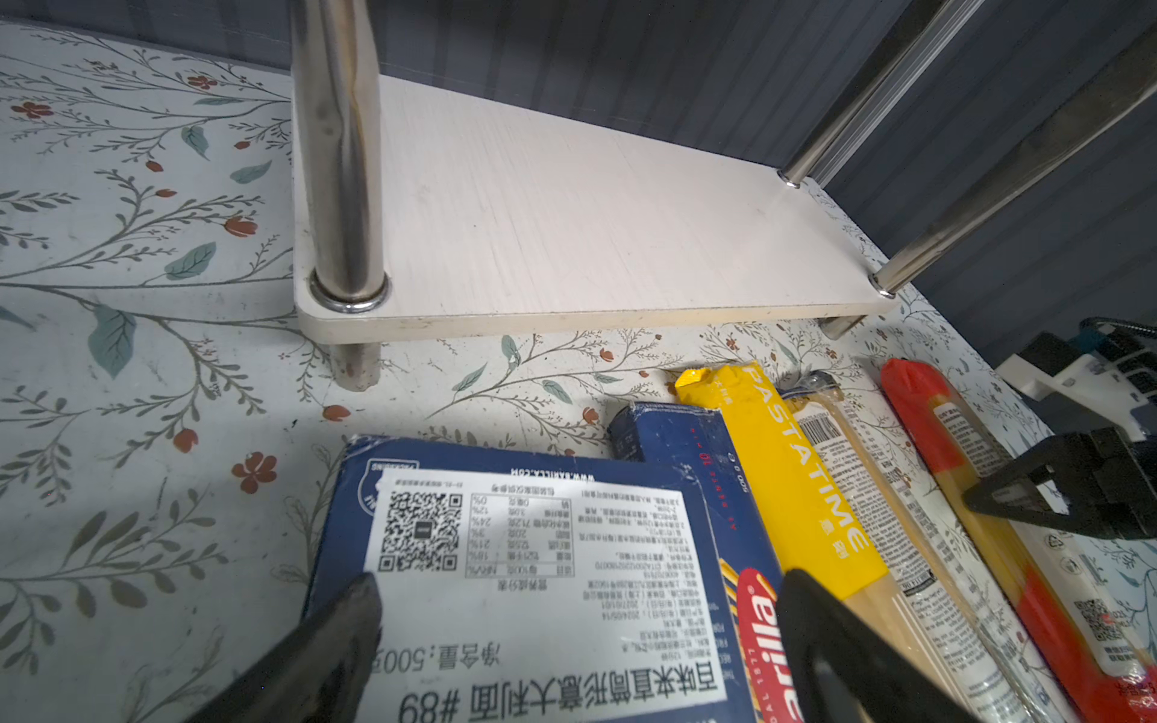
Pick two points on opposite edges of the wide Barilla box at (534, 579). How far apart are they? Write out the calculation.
Actual size ≈ 13.7 cm
Opposite edges: (311, 579), (722, 579)
Size in the image = 722 − 311 = 411 px
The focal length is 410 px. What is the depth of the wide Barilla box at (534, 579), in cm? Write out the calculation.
Distance from the camera = focal length × actual size ÷ size in the image = 410 × 13.7 ÷ 411 = 13.7 cm
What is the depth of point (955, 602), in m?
0.26
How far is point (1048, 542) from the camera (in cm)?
31.3
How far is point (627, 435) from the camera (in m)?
0.24
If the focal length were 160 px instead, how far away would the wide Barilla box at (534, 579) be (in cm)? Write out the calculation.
Distance from the camera = focal length × actual size ÷ size in the image = 160 × 13.7 ÷ 411 = 5.3 cm
